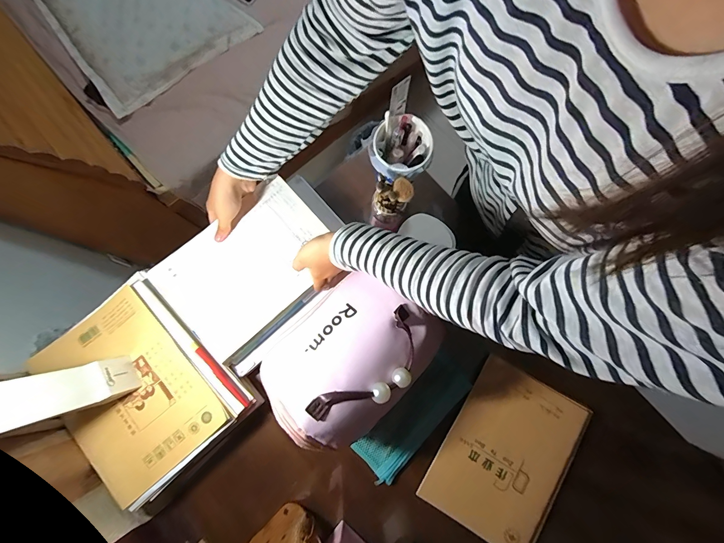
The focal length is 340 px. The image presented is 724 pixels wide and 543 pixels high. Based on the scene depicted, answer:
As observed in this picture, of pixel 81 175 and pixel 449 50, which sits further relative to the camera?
pixel 81 175

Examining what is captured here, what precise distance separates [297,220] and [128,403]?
1.216 feet

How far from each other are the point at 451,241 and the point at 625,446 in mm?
744

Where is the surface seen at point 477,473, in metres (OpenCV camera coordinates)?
(0.189, 0.331, 0.554)

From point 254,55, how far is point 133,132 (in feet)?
1.458

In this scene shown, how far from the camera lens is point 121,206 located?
91.7cm

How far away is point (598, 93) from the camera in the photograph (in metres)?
0.168

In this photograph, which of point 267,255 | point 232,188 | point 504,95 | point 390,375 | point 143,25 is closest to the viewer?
point 504,95

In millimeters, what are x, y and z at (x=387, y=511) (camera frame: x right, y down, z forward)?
(48, 443, 623)

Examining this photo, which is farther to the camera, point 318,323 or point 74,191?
point 74,191

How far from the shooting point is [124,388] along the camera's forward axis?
1.556 ft

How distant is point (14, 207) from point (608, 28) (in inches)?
40.66

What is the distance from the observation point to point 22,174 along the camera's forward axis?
685 mm

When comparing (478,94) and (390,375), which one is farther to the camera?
(390,375)

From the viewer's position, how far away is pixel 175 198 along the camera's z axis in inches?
40.34

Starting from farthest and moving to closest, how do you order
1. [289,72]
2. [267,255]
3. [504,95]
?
[267,255] → [289,72] → [504,95]

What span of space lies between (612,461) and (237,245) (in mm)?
970

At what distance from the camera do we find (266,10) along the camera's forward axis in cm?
107.4

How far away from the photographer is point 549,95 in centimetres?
19.9

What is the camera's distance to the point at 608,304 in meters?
0.200

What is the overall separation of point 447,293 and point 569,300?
116mm

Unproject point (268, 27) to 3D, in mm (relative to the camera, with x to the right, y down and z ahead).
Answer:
(-299, -781, 1085)

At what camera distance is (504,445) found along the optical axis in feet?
1.839
